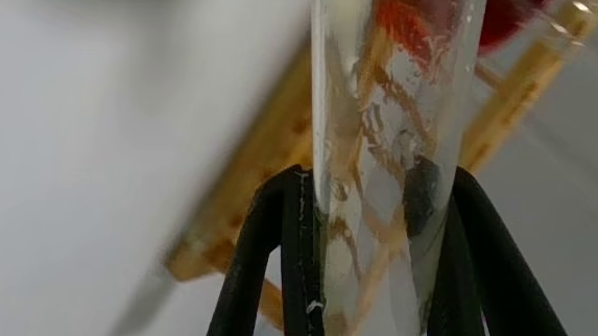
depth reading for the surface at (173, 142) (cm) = 27
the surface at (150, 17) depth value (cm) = 21
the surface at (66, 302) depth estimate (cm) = 29
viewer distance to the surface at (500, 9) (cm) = 17
